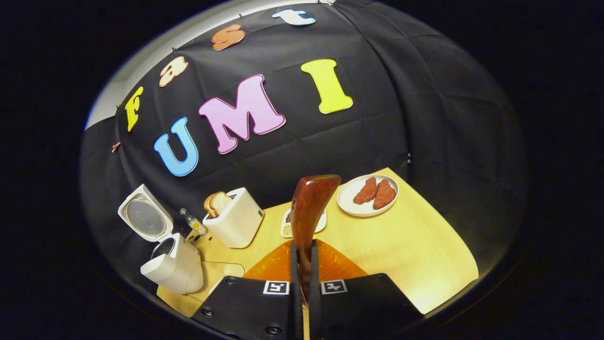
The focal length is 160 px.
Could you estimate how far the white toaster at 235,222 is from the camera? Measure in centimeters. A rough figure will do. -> Approximately 43 centimeters.
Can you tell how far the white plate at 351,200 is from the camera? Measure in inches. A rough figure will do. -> 18 inches.
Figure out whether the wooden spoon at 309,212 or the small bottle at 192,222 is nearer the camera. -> Closer: the wooden spoon
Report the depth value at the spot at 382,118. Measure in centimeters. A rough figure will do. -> That's 61 centimeters.
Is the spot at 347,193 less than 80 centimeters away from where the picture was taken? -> yes
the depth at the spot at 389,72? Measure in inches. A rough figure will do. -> The depth is 19 inches.
